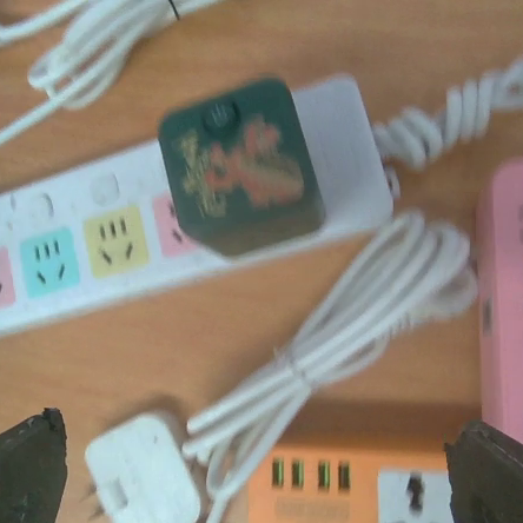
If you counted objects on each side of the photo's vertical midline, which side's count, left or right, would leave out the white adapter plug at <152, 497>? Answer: right
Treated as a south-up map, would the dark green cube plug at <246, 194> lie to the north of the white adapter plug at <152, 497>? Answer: no
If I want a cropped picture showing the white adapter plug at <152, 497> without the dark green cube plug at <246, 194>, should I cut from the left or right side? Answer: right
